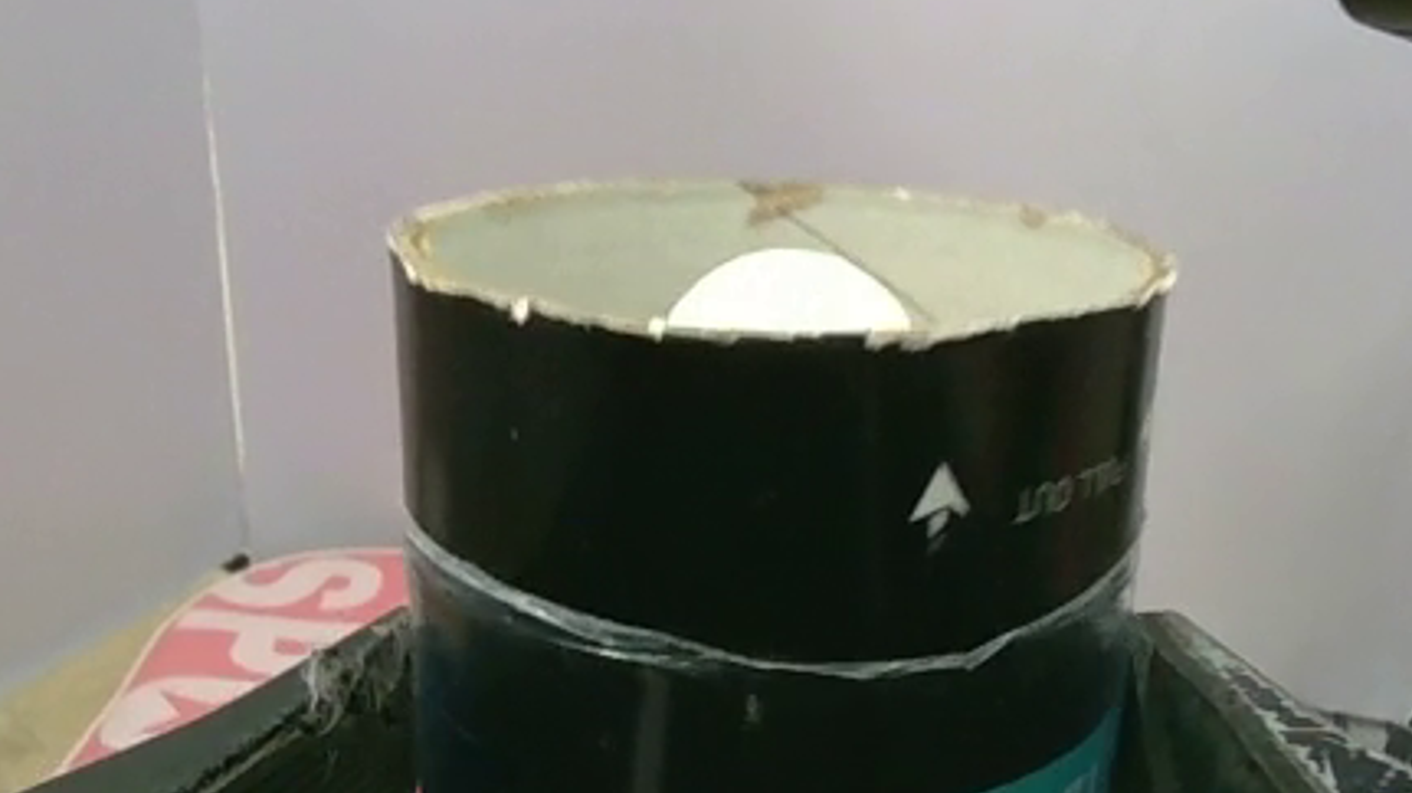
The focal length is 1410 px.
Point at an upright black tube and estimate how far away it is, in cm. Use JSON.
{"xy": [771, 558], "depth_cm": 10.5}
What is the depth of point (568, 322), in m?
0.103
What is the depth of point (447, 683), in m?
0.120
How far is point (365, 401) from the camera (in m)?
0.959
